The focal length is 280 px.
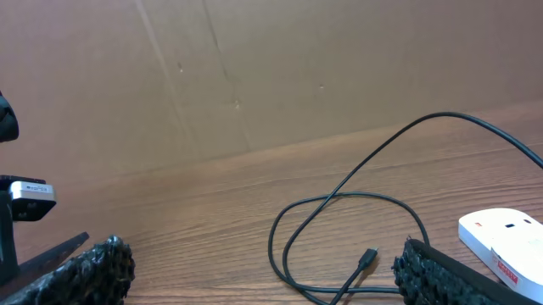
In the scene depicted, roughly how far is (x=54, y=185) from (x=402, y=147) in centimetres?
93.4

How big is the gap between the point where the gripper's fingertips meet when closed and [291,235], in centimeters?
28.8

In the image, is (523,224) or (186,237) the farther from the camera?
(186,237)

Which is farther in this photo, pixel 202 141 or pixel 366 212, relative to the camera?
pixel 202 141

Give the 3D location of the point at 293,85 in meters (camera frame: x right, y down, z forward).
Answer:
(0.052, -0.143, 0.593)

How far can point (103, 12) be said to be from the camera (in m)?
0.589

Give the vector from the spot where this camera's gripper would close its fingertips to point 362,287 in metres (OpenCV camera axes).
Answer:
(0.093, 0.100, 0.176)

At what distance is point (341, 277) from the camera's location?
293mm

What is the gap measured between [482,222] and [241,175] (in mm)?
399

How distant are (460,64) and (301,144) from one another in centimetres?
35.0

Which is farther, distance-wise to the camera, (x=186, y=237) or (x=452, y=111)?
(x=452, y=111)

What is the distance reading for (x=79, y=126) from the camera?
71.2 centimetres

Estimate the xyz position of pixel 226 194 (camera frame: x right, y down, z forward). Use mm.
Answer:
(-79, 80, 514)

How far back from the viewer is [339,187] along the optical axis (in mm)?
424

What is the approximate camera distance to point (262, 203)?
454 mm

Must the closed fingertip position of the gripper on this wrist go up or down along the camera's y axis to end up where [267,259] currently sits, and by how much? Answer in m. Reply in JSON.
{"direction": "down", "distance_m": 0.100}

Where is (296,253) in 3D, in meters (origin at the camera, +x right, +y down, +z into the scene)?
(0.034, 0.126, 0.339)

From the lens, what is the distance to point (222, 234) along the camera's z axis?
412mm

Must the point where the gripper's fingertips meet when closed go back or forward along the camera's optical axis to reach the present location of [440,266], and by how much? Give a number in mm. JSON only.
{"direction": "back", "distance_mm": 21}

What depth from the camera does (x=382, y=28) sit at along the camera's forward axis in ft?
1.727

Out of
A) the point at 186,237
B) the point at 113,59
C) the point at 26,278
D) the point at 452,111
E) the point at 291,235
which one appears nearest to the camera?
the point at 26,278

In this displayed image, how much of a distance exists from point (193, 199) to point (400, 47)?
1.648 ft

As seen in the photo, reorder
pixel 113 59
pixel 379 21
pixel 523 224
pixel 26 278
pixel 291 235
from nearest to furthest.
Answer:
pixel 26 278 < pixel 523 224 < pixel 291 235 < pixel 379 21 < pixel 113 59

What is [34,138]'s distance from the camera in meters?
0.747

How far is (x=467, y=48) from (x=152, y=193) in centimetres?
70.4

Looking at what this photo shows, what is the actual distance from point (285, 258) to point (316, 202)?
115mm

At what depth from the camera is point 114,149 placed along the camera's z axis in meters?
0.726
